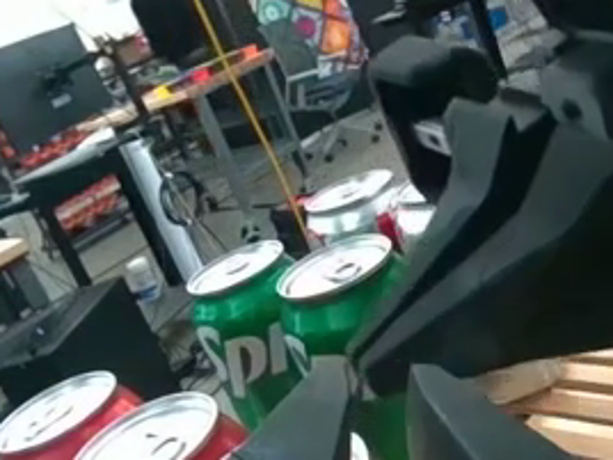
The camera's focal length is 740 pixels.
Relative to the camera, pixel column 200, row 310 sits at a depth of 0.366 metres.
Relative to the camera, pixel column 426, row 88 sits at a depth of 0.242 metres.
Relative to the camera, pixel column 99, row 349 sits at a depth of 2.475 metres.
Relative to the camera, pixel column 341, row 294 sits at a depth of 0.300 metres.
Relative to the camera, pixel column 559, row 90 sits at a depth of 0.187 metres.
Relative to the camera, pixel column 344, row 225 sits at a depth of 0.409 metres.
